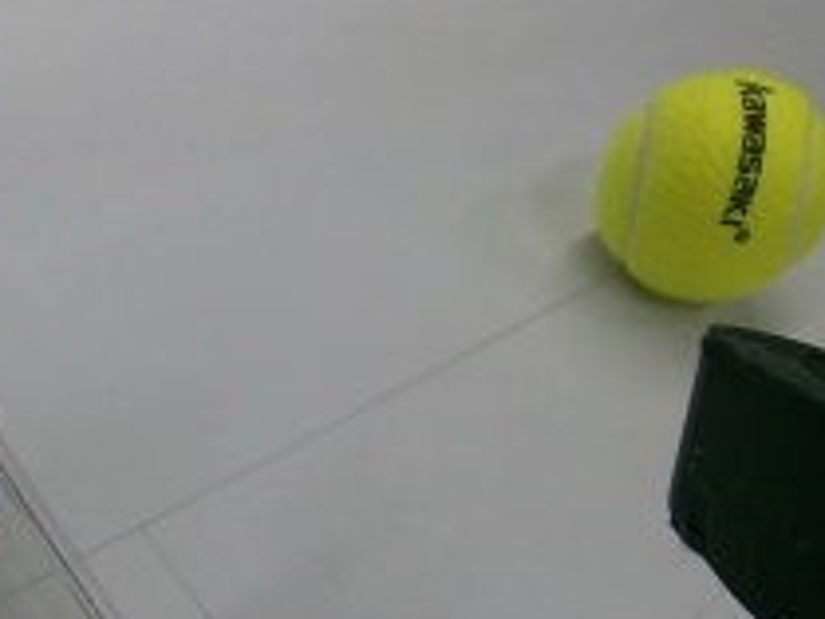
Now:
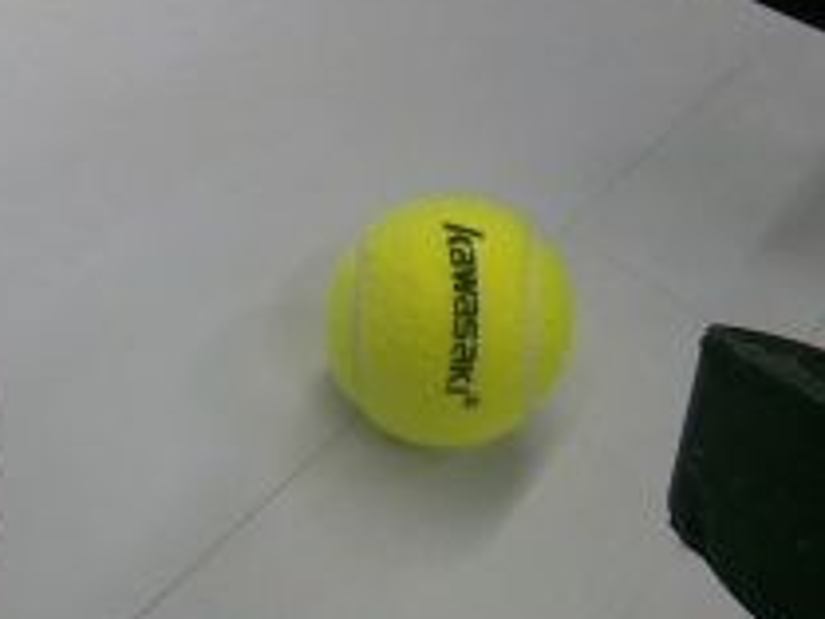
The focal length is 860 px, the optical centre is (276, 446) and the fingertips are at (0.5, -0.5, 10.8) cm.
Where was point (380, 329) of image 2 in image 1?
[667, 163]
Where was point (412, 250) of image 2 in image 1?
[706, 96]
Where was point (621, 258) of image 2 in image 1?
out of view
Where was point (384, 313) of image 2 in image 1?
[673, 149]
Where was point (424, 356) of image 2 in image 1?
[708, 185]
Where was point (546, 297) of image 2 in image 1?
[824, 153]
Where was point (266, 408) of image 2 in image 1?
[528, 255]
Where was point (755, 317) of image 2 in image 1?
out of view
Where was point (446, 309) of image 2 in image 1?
[734, 145]
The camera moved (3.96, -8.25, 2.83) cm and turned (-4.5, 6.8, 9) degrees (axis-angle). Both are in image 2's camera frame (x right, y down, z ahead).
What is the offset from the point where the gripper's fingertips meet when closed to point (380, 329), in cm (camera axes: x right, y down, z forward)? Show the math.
In image 1: (667, 163)
Lens distortion: small
Corrected for the turn = (667, 163) rotated by (4.5, -6.8, -9) degrees = (507, 50)
Disparity in y = 50 − 329 = -279 px
Pixels from centre = 50 − 446 = -396 px
Depth = (focal length × move down − pixels from centre × move ahead) / disparity = (860 × (-8.25) − (-396) × 2.83) / (-279) = (-7095 − (-1120.68)) / (-279) = -5974.32 / (-279) = 21.4 cm
Right of the camera = (x − centre x) × depth / focal length = (380 − 276) × 21.4 / 860 = 2.6 cm
Down from the camera = (y − centre y) × depth / focal length = (329 − 446) × 21.4 / 860 = -2.9 cm
From the fingertips = (right, down, depth) − fingertips = (2.6, -2.9, 21.4) − (0.5, -0.5, 10.8) = (2.1, -2.4, 10.6) cm
If I closed now, would that point be between the fingertips? no
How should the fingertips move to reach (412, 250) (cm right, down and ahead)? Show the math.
In image 1: (706, 96)
Lens distortion: small
Corrected for the turn = (706, 96) rotated by (4.5, -6.8, -9) degrees = (536, -22)
Disparity in y = -22 − 250 = -272 px
Pixels from centre = -22 − 446 = -468 px
Depth = (focal length × move down − pixels from centre × move ahead) / disparity = (860 × (-8.25) − (-468) × 2.83) / (-272) = (-7095 − (-1324.44)) / (-272) = -5770.56 / (-272) = 21.2 cm
Right of the camera = (x − centre x) × depth / focal length = (412 − 276) × 21.2 / 860 = 3.4 cm
Down from the camera = (y − centre y) × depth / focal length = (250 − 446) × 21.2 / 860 = -4.8 cm
From the fingertips = (right, down, depth) − fingertips = (3.4, -4.8, 21.2) − (0.5, -0.5, 10.8) = (2.9, -4.3, 10.4) cm
If I closed now, would that point be between the fingertips? no
